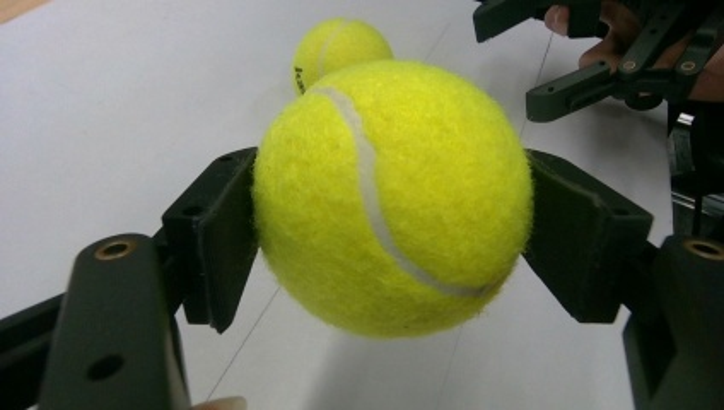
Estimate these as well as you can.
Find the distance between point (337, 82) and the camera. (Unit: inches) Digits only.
2.7
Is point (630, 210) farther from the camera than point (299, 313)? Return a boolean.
False
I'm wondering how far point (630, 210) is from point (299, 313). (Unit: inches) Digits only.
5.8
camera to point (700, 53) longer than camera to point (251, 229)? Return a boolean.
True
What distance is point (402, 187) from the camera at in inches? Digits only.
2.3
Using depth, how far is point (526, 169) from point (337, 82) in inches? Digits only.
1.6
